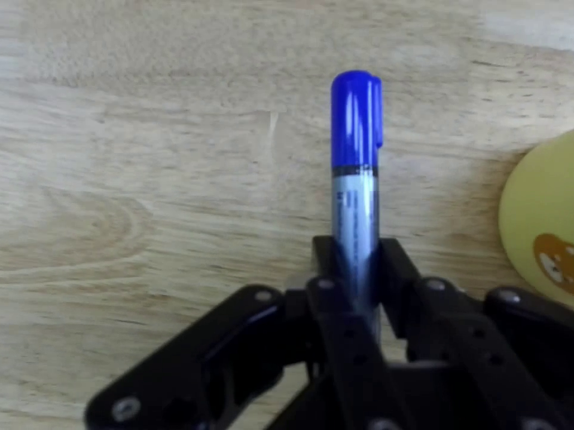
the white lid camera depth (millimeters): White lid not visible.
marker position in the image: (354, 123)
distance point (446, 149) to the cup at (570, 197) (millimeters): 69
